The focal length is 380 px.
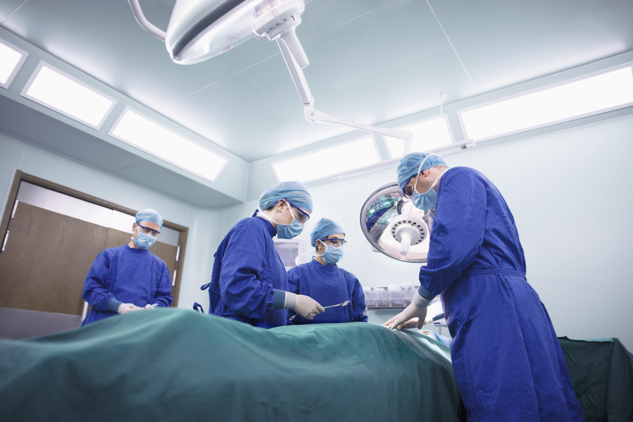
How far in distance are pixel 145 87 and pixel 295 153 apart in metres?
1.67

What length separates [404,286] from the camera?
11.0ft

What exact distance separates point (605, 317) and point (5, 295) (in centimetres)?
466

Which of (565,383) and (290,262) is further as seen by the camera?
(290,262)

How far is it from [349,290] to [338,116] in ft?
6.03

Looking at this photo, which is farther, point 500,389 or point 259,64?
point 259,64

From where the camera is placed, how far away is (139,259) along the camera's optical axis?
2959 millimetres

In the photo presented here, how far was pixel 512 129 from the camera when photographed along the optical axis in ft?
11.1

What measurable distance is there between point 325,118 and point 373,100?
43.1 inches

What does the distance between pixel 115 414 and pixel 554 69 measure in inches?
144

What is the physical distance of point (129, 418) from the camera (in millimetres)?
561

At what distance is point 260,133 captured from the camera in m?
4.13

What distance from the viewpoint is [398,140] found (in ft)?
12.6

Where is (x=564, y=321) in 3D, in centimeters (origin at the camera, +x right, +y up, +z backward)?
(184, -82, -282)

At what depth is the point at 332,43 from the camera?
2.90 meters

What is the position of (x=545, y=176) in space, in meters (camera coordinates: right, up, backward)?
(1.93, 0.29, -3.20)

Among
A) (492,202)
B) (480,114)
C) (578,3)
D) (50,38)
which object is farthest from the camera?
(480,114)

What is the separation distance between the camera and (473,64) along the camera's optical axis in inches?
120

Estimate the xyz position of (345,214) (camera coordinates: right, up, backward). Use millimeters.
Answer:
(319, -40, -4145)

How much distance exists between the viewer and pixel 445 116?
3531mm

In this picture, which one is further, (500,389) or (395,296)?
(395,296)

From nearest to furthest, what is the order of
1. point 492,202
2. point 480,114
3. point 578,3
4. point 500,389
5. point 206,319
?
point 206,319 → point 500,389 → point 492,202 → point 578,3 → point 480,114

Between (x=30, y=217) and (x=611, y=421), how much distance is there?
14.1ft
